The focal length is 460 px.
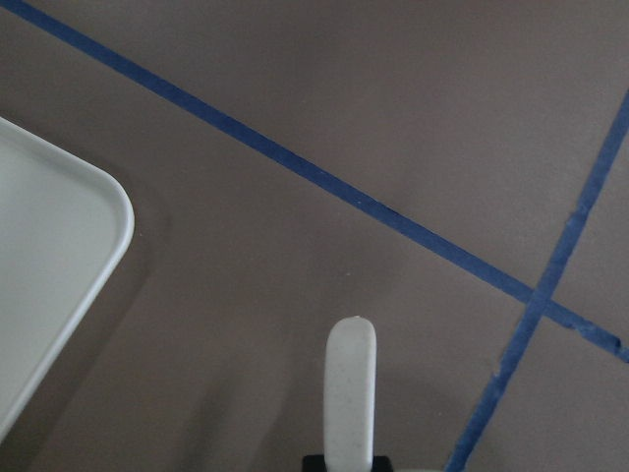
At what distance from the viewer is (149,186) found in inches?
10.25

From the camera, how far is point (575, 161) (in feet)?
0.880

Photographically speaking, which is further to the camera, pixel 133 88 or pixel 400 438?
pixel 133 88

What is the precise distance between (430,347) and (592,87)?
7.41 inches

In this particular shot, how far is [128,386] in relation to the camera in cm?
23.8

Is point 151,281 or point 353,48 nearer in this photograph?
point 151,281

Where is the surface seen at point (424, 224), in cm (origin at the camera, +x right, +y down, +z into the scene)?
(6.2, -0.8, 25.9)

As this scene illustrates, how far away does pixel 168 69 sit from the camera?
27.6cm

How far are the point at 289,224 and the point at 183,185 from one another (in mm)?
65

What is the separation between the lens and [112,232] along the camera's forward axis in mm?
252

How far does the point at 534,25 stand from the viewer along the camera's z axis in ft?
0.939

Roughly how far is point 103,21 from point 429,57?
0.665 feet

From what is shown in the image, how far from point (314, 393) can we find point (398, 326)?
0.187 feet

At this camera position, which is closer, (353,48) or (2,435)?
(2,435)

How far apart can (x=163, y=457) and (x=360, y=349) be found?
0.460 feet

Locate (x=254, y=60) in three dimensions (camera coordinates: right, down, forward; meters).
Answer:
(-0.037, -0.108, 0.278)

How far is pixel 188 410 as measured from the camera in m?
0.236

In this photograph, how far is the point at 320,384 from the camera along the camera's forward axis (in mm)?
240

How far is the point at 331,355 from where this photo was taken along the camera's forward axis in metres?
0.157

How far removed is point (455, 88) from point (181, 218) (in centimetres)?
18.0

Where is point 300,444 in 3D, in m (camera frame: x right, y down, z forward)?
(-0.008, 0.105, 0.234)
